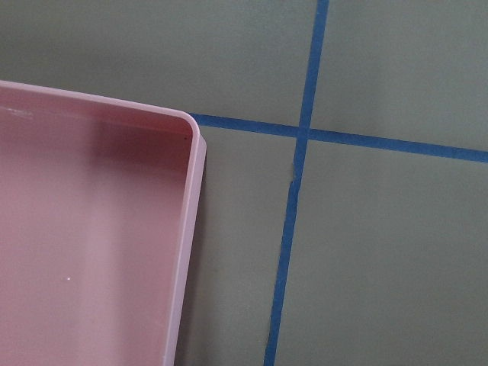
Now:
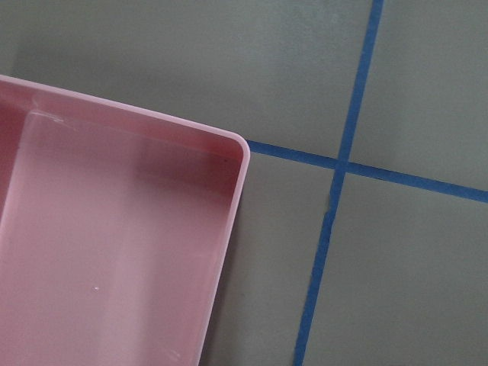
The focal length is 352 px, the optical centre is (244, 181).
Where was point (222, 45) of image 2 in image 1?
[170, 16]
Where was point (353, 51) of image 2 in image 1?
[307, 12]
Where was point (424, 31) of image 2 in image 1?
out of view
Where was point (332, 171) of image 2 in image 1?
[294, 139]
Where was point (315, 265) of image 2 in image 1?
[284, 235]
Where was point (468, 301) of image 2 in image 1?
[435, 256]
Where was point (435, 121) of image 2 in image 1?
[395, 80]
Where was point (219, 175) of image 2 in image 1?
[180, 154]
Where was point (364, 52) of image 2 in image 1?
[318, 13]
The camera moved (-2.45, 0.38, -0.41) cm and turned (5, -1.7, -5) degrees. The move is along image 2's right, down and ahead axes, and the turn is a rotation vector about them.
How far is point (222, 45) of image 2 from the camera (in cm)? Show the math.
Same point in image 1: (170, 16)
Lens distortion: small
Corrected for the turn = (170, 16) rotated by (-5, 1.7, 5) degrees = (196, 48)
Disparity in x = 196 - 222 = -26 px
Pixels from centre = 196 - 244 = -48 px
Depth = (focal length * move right - pixels from centre * move ahead) / disparity = (352 * (-2.45) - (-48) * (-0.41)) / (-26) = (-862.4 - 19.68) / (-26) = -882.08 / (-26) = 33.9 cm
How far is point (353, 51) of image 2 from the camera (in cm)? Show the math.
Same point in image 1: (307, 12)
Lens distortion: small
Corrected for the turn = (307, 12) rotated by (-5, 1.7, 5) degrees = (328, 54)
Disparity in x = 328 - 353 = -25 px
Pixels from centre = 328 - 244 = 84 px
Depth = (focal length * move right - pixels from centre * move ahead) / disparity = (352 * (-2.45) - 84 * (-0.41)) / (-25) = (-862.4 - (-34.44)) / (-25) = -827.96 / (-25) = 33.1 cm
